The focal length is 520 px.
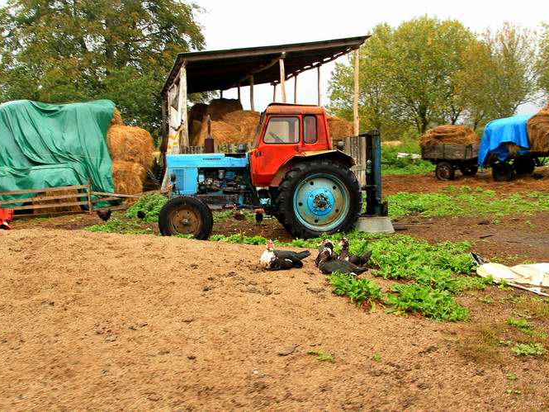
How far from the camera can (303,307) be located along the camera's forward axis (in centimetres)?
408

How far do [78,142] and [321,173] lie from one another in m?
9.89

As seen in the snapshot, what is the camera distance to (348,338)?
11.8ft

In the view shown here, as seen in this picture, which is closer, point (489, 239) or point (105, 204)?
point (489, 239)

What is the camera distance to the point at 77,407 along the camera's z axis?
274 cm

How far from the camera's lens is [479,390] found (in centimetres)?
307

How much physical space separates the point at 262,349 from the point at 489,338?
1668mm

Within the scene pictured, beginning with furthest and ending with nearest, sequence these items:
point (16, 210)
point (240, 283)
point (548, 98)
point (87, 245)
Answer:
point (548, 98) > point (16, 210) > point (87, 245) > point (240, 283)

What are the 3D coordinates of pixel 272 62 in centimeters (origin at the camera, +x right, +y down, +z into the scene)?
(-7, -406, 1470)

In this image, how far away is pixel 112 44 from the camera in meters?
24.7

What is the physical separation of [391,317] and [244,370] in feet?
4.64

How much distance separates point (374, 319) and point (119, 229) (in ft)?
23.3

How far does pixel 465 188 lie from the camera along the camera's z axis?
1632 cm

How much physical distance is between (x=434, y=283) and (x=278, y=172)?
13.0 ft

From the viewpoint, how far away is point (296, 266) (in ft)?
17.1

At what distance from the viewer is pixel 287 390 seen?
296cm

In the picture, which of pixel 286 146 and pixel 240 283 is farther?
pixel 286 146

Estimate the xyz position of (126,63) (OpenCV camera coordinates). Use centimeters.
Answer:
(-715, -688, 2524)

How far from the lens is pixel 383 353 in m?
3.44

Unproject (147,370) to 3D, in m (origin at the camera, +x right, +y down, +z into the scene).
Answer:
(-0.76, 0.98, 3.10)

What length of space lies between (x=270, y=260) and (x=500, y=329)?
6.92ft

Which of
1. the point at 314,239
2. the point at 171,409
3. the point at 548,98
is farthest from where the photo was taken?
the point at 548,98

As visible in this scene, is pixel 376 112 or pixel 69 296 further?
pixel 376 112
